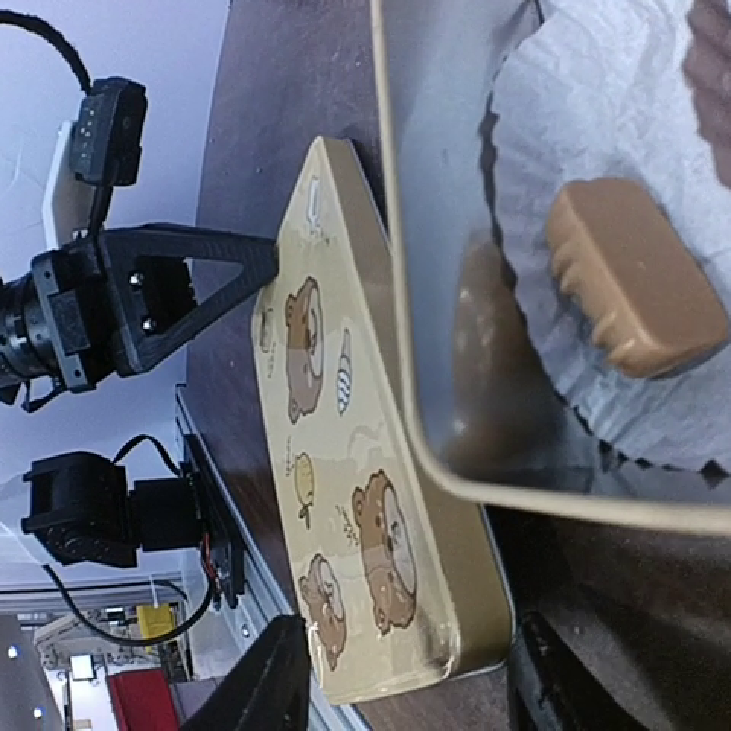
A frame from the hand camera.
> To slide the white paper cup until it touches the lid, which way, right or left, must the white paper cup be pushed as seen in the image?
left
> Suppose a detector swapped the horizontal pixel positions of the white paper cup and the lid, with x growing rightward. Would the x-value it gives the lid be too large or too small?
too large
> Cutting a taut straight cable from the camera to each object, which object, the lid or the white paper cup, gets the longer cable?
the lid
